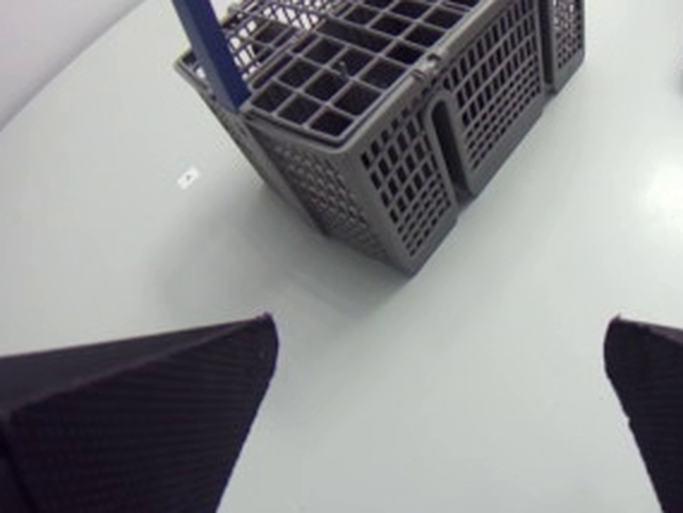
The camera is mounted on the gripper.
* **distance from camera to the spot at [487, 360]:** 27 cm.
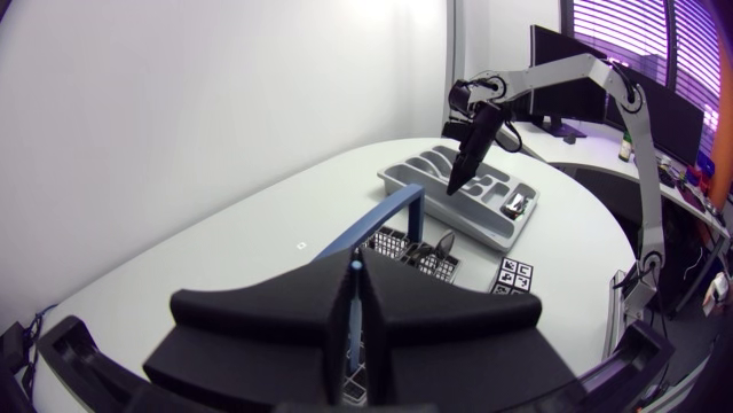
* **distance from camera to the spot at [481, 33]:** 160 cm.
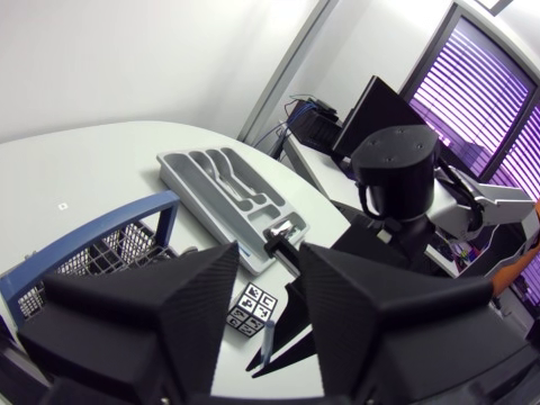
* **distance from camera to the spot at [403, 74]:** 172 cm.
